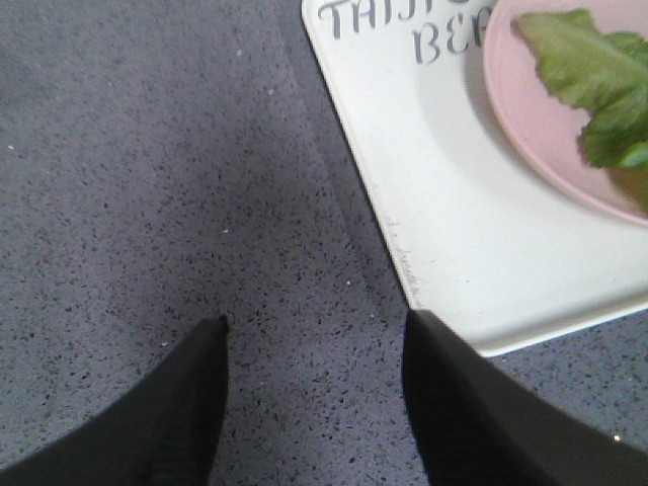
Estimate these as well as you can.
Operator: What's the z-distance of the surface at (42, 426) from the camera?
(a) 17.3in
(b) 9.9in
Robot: b
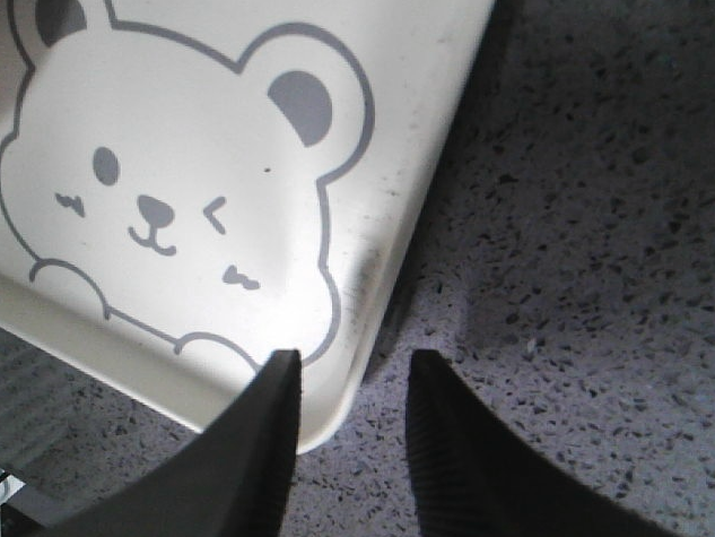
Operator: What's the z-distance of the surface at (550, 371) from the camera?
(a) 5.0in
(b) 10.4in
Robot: a
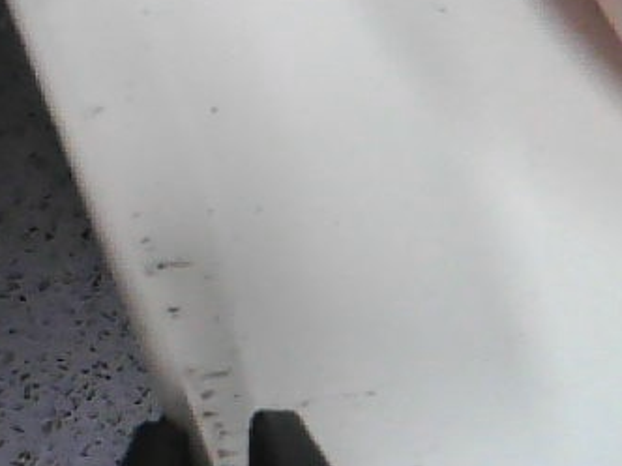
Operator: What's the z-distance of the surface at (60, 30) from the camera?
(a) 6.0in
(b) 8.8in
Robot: a
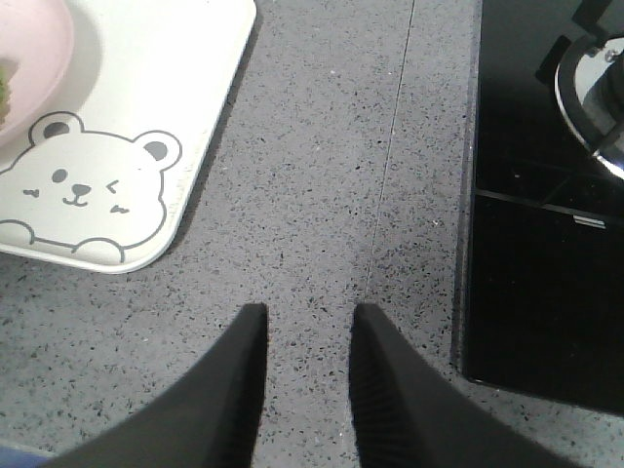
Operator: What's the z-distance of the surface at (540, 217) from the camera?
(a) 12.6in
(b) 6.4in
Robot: a
